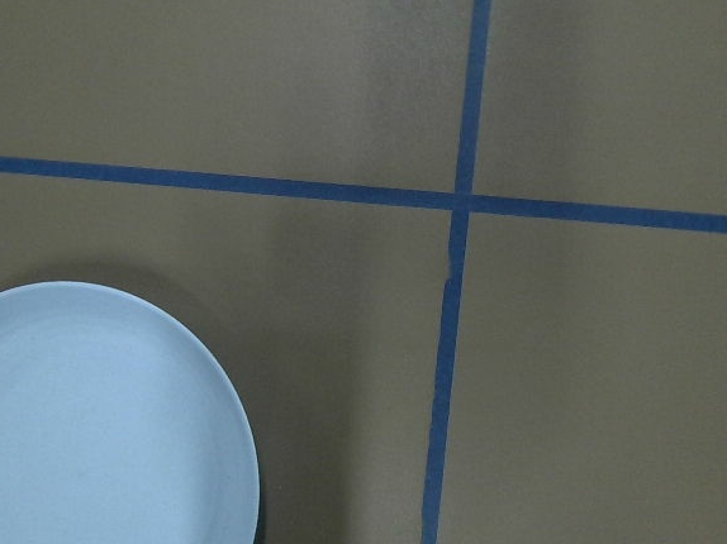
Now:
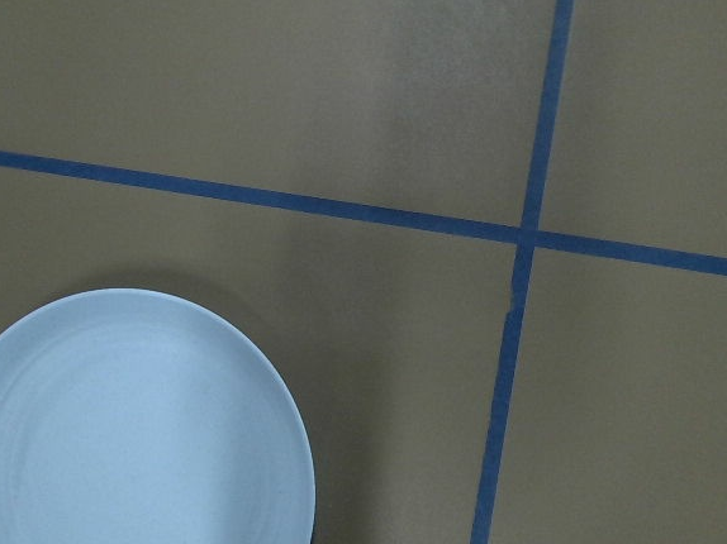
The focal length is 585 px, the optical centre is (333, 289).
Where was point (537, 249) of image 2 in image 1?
[472, 214]
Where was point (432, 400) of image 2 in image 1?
[376, 374]
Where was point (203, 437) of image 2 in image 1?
[148, 427]
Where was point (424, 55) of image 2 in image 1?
[348, 25]
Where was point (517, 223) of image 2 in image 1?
[452, 189]
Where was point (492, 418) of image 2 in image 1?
[436, 387]
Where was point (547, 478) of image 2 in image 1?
[495, 444]
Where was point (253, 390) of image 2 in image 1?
[195, 376]
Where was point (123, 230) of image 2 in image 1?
[55, 224]
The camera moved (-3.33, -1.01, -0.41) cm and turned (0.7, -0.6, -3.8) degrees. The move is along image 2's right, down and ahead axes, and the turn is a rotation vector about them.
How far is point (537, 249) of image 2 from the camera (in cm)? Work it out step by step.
In image 1: (472, 214)
Lens distortion: small
Without the rotation = (472, 214) rotated by (-0.7, 0.6, 3.8) degrees = (483, 231)
Parallax in x = 483 - 537 = -54 px
Pixels from centre = 483 - 333 = 150 px
Depth = (focal length × move right - pixels from centre × move ahead) / parallax = (585 × (-3.33) - 150 × (-0.41)) / (-54) = (-1948.05 - (-61.5)) / (-54) = -1886.55 / (-54) = 34.9 cm
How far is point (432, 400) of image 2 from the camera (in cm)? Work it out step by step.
In image 1: (376, 374)
Lens distortion: small
Without the rotation = (376, 374) rotated by (-0.7, 0.6, 3.8) degrees = (376, 384)
Parallax in x = 376 - 432 = -56 px
Pixels from centre = 376 - 333 = 43 px
Depth = (focal length × move right - pixels from centre × move ahead) / parallax = (585 × (-3.33) - 43 × (-0.41)) / (-56) = (-1948.05 - (-17.63)) / (-56) = -1930.42 / (-56) = 34.5 cm
